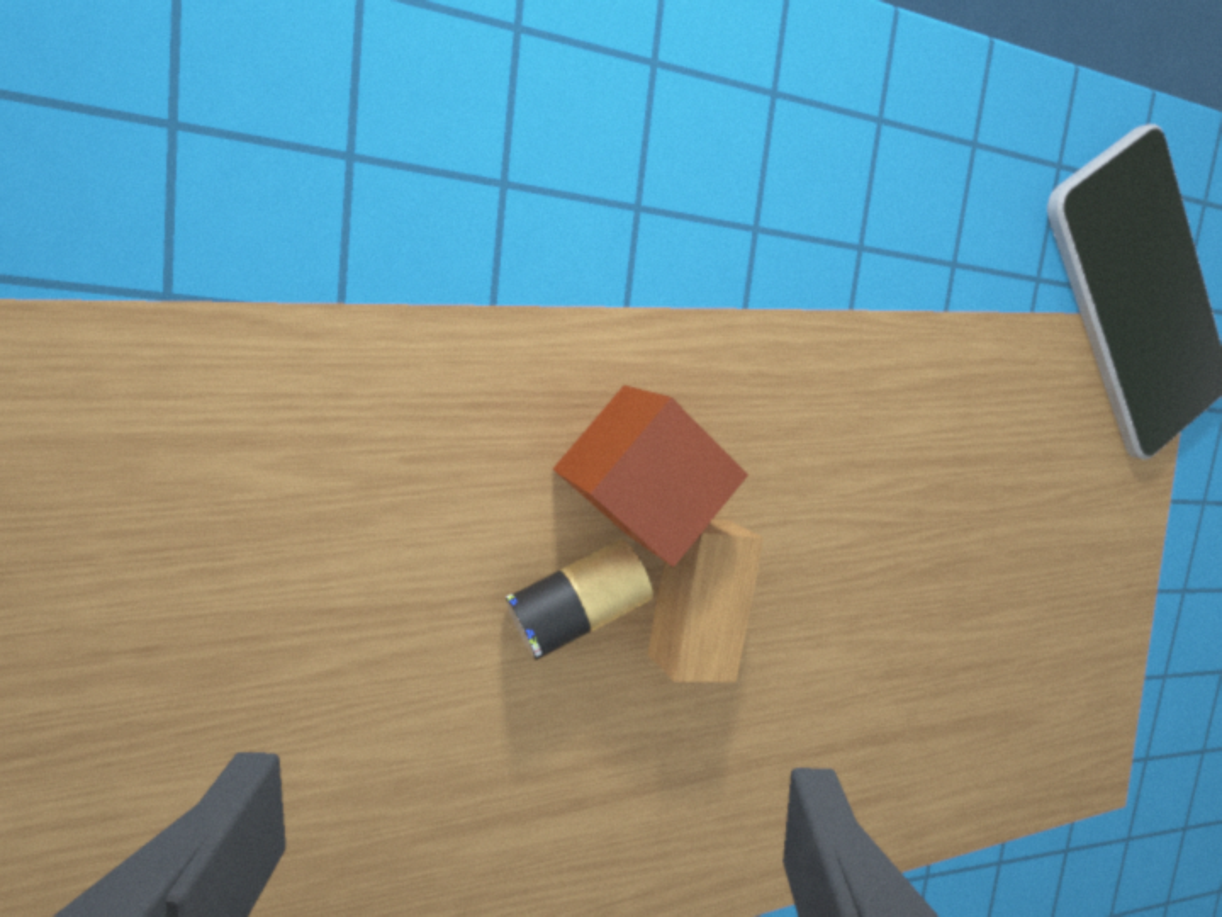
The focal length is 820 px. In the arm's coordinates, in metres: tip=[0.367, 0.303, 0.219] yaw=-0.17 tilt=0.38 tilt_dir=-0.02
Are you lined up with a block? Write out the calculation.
Block: pixel (652, 471)
Spot straight below the gripper: (396, 526)
Offset right in the image ≈ 0.080 m
Offset up in the image ≈ 0.025 m
Image right, in the arm's axes = (cos(yaw), sin(yaw)) = (cos(-0.17), sin(-0.17)) = (0.986, -0.169)
Image up, in the arm's axes = (-sin(yaw), cos(yaw)) = (0.169, 0.986)
Move = offset right × image right + offset up × image up = 0.080 × (0.986, -0.169) + 0.025 × (0.169, 0.986) = (0.083, 0.011) m
New position = tip + move = (0.367, 0.303) + (0.083, 0.011) = (0.450, 0.314) m
Distance to move = √(0.083² + 0.011²) = 0.084 m
Lined up (within 0.02 m)? 0.084 ≥ 0.02, so no
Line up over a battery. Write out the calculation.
Battery: pixel (579, 598)
Spot straight below the gripper: (396, 526)
Offset right in the image ≈ 0.061 m
Offset up in the image ≈ -0.025 m
Image right, in the arm's axes = (cos(yaw), sin(yaw)) = (cos(-0.17), sin(-0.17)) = (0.986, -0.169)
Image up, in the arm's axes = (-sin(yaw), cos(yaw)) = (0.169, 0.986)
Move = offset right × image right + offset up × image up = 0.061 × (0.986, -0.169) + (-0.025) × (0.169, 0.986) = (0.056, -0.035) m
New position = tip + move = (0.367, 0.303) + (0.056, -0.035) = (0.423, 0.268) m
Distance to move = √(0.056² + (-0.035)²) = 0.066 m
Lined up already (within 0.02 m)? 0.066 ≥ 0.02, so no
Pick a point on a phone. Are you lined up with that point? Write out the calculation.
Phone: pixel (1139, 289)
Spot straight below the gripper: (396, 526)
Offset right in the image ≈ 0.351 m
Offset up in the image ≈ 0.096 m
Image right, in the arm's axes = (cos(yaw), sin(yaw)) = (cos(-0.17), sin(-0.17)) = (0.986, -0.169)
Image up, in the arm's axes = (-sin(yaw), cos(yaw)) = (0.169, 0.986)
Move = offset right × image right + offset up × image up = 0.351 × (0.986, -0.169) + 0.096 × (0.169, 0.986) = (0.362, 0.035) m
New position = tip + move = (0.367, 0.303) + (0.362, 0.035) = (0.729, 0.338) m
Distance to move = √(0.362² + 0.035²) = 0.364 m
Lined up (within 0.02 m)? 0.364 ≥ 0.02, so no
